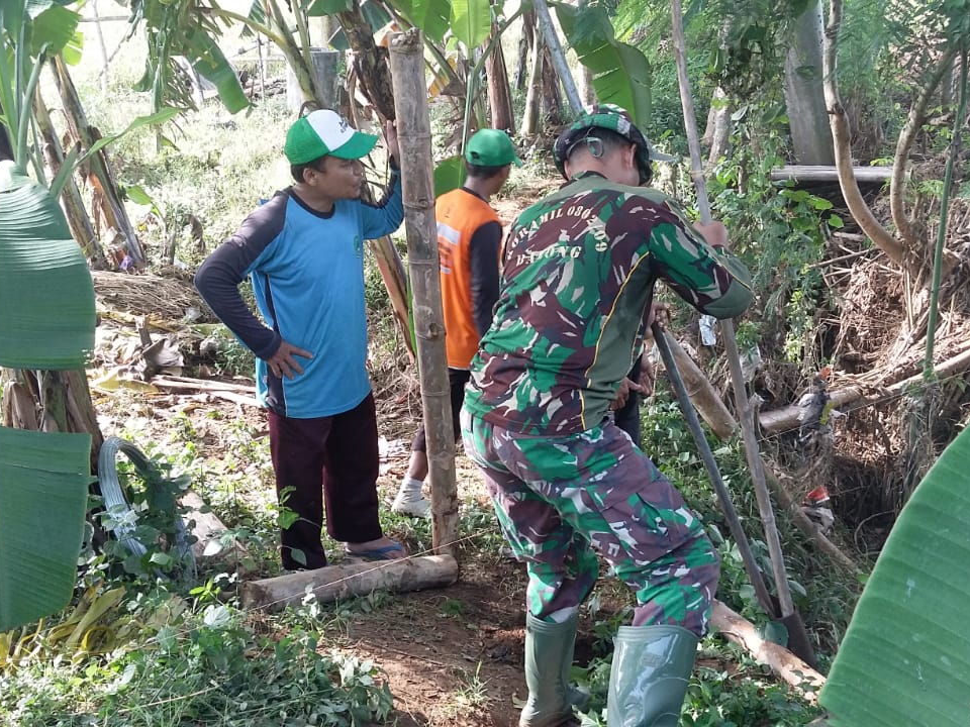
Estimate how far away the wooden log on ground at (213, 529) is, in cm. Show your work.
Endpoints: (180, 498), (238, 562)
Physical span ≈ 33.9 cm
Span in pixels = √((238 - 180)² + (562 - 498)²) = 86 px
Focal length ≈ 910 px
Depth = focal length × physical span / span in pixels = 910 × 33.9 / 86 = 358.7 cm
